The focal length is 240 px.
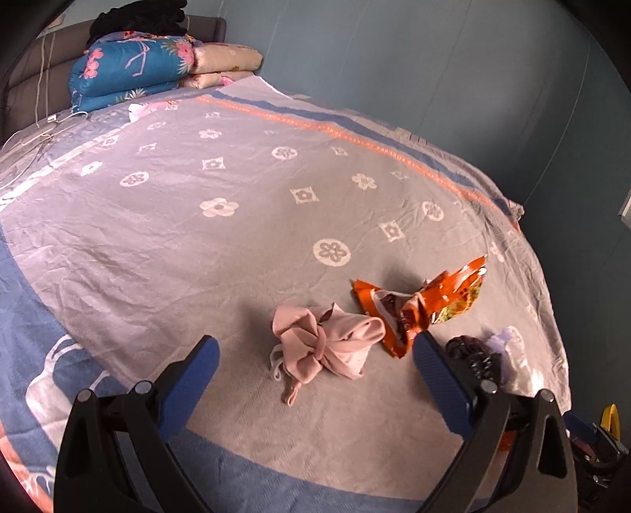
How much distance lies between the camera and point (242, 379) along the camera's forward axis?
15.1 centimetres

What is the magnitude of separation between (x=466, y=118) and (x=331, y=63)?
0.928 metres

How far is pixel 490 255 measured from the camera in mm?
357

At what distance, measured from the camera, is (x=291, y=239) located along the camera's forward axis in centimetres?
26.8

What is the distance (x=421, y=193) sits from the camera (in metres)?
0.419

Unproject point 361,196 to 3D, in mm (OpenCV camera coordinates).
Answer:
(72, -112, 363)

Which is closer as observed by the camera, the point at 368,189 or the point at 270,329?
the point at 270,329

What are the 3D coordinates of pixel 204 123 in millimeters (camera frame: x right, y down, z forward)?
(-244, -317, 420)

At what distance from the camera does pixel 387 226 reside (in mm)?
331

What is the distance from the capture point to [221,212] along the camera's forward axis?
0.873ft

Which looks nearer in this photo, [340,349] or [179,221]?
[340,349]

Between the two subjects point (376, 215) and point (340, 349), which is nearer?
point (340, 349)

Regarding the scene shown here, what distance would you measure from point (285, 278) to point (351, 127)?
54.6 centimetres

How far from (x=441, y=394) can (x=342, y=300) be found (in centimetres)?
15.2

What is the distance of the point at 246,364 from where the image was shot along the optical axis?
160 millimetres

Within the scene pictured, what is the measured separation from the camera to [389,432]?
0.476ft

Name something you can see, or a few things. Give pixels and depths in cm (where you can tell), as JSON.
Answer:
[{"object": "bedspread", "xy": [197, 245], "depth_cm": 22.4}, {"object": "orange snack wrapper", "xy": [426, 304]}]

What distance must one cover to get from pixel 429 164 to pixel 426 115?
37.22 inches
